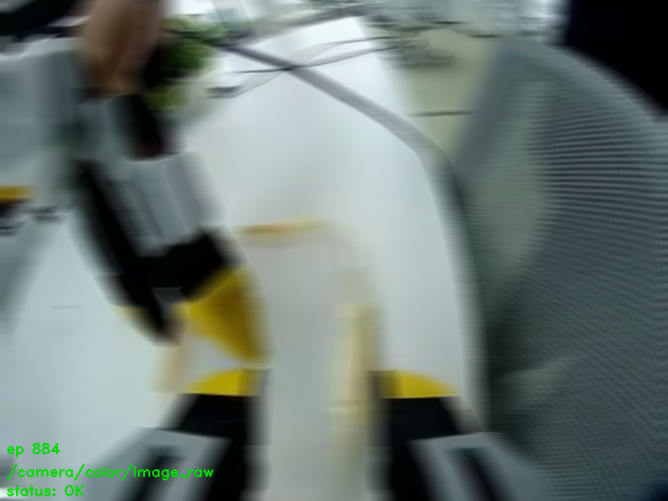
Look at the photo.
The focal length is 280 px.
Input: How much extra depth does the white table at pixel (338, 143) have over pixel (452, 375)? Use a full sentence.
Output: Subtracting the depth of pixel (452, 375) from that of the white table at pixel (338, 143) gives 18.8 centimeters.
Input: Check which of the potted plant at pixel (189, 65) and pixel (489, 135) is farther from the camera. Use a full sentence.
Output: Of the potted plant at pixel (189, 65) and pixel (489, 135), the one with the larger depth is the potted plant at pixel (189, 65).
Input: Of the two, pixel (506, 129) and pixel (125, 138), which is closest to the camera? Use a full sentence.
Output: Looking at pixel (506, 129) and pixel (125, 138), the camera sits closer to pixel (125, 138).
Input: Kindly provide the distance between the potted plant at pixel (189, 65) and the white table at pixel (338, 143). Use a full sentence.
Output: The distance separating the potted plant at pixel (189, 65) and the white table at pixel (338, 143) is roughly 52.8 centimeters.
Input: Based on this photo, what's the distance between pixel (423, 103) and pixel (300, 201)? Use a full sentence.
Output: The distance separating pixel (423, 103) and pixel (300, 201) is roughly 213.4 centimeters.
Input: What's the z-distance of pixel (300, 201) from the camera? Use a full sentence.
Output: The z-distance from the camera to pixel (300, 201) is 29.9 centimeters.
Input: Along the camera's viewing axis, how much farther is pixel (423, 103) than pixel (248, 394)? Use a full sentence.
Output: Pixel (423, 103) is farther from the camera than pixel (248, 394) by 185.3 centimeters.
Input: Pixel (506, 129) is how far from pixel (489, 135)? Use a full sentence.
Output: Measured point to point, pixel (489, 135) and pixel (506, 129) are 2.4 centimeters apart.
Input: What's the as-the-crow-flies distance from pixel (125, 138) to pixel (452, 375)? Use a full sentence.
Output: In the real scene, pixel (125, 138) and pixel (452, 375) are separated by 22.2 centimeters, point to point.
